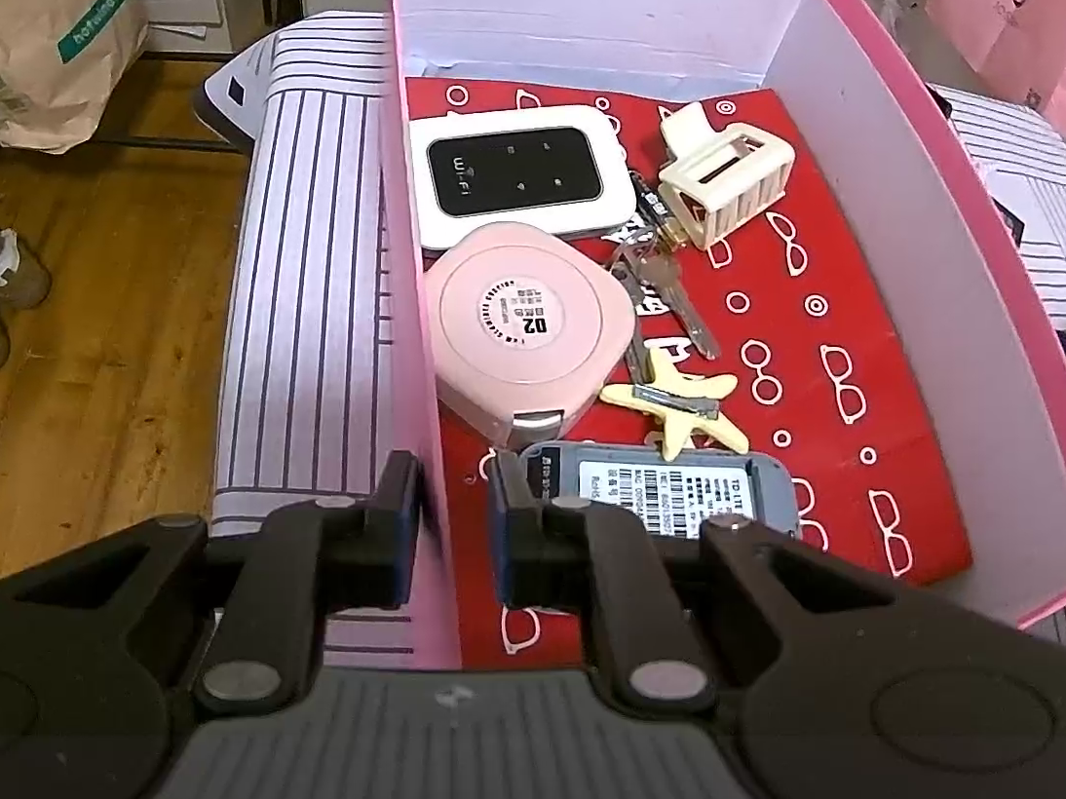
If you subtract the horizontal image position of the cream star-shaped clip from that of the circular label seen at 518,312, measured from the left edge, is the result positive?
no

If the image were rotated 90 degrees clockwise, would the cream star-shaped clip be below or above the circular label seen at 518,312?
below

